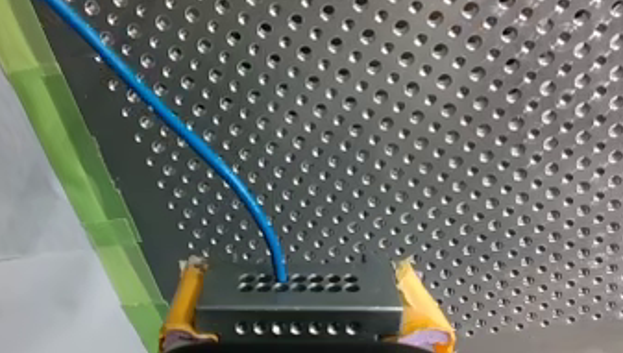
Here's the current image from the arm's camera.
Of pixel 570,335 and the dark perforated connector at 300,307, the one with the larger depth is pixel 570,335.
